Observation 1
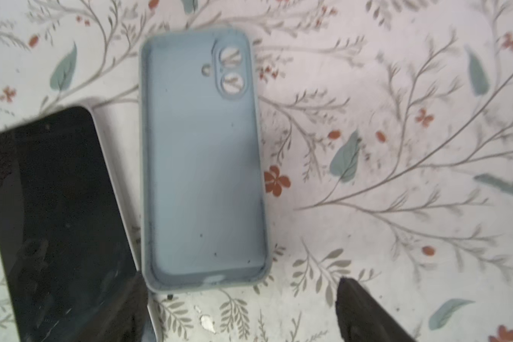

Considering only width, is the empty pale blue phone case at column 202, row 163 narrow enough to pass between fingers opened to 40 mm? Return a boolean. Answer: False
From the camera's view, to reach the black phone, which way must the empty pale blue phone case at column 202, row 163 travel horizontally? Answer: Left.
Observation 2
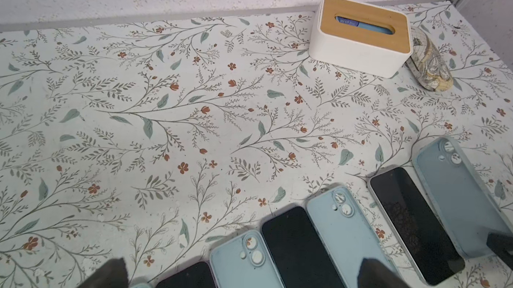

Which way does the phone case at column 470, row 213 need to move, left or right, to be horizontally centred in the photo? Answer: Left.
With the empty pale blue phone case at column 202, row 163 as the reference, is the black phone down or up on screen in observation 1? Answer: Down.
